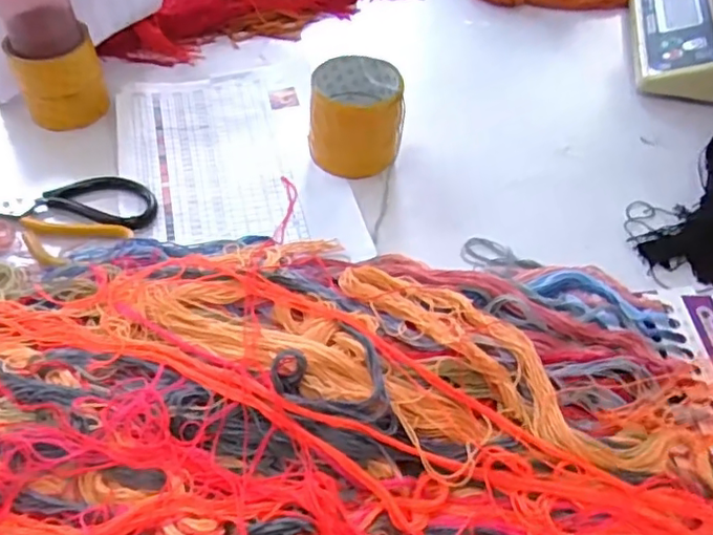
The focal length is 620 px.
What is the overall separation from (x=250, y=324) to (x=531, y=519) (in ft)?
0.721

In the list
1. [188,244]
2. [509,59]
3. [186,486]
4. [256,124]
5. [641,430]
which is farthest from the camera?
[509,59]

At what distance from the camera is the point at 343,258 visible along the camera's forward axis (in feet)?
1.679

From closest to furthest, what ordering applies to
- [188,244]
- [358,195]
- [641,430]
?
1. [641,430]
2. [188,244]
3. [358,195]

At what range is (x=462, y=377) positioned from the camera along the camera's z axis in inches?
16.94

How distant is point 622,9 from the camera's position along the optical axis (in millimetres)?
826

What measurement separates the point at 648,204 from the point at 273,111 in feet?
1.243

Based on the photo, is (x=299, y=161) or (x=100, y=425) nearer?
(x=100, y=425)

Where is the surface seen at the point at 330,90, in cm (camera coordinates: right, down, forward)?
(-2.5, -17.2, 60.7)

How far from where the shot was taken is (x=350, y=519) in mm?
366

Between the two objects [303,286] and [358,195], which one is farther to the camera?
[358,195]

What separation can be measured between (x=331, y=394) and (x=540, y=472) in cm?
14.0

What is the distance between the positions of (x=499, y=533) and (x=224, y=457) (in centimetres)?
17.1

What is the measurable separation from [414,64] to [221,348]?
0.484m

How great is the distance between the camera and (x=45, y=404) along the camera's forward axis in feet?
1.263

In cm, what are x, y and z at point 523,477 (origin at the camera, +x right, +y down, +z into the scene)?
(10.4, 13.1, 39.5)

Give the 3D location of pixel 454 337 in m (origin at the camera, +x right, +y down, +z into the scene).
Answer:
(0.068, 0.049, 0.440)

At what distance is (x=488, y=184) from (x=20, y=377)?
47.2cm

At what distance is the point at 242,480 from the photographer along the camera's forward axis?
0.371 m

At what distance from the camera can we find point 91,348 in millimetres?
426

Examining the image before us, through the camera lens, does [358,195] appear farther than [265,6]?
No

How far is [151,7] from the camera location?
2.216ft

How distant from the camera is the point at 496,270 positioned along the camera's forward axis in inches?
20.47
